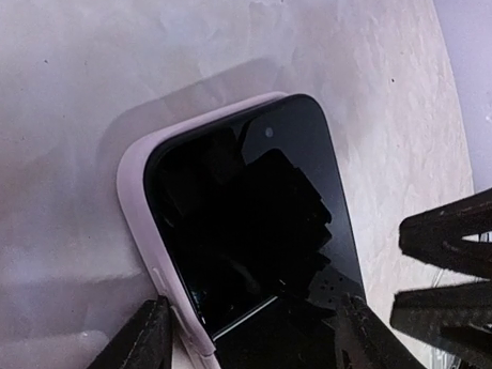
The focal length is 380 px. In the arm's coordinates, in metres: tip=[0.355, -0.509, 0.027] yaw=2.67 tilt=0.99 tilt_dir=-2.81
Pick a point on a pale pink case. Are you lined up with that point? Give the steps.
Pale pink case: at (134, 194)
Spot straight below the gripper: (233, 312)
Gap right in the image ≈ -0.028 m
Gap up in the image ≈ 0.034 m
Image right, in the arm's axes = (cos(yaw), sin(yaw)) = (cos(2.67), sin(2.67)) = (-0.891, 0.454)
Image up, in the arm's axes = (-sin(yaw), cos(yaw)) = (-0.454, -0.891)
Move = gap right × image right + gap up × image up = -0.028 × (-0.891, 0.454) + 0.034 × (-0.454, -0.891) = (0.010, -0.043) m
Target = tip + move = (0.355, -0.509) + (0.010, -0.043) = (0.365, -0.552) m
Distance to move = √(0.010² + (-0.043)²) = 0.044 m
Lined up (within 0.02 m)? 0.044 ≥ 0.02, so no
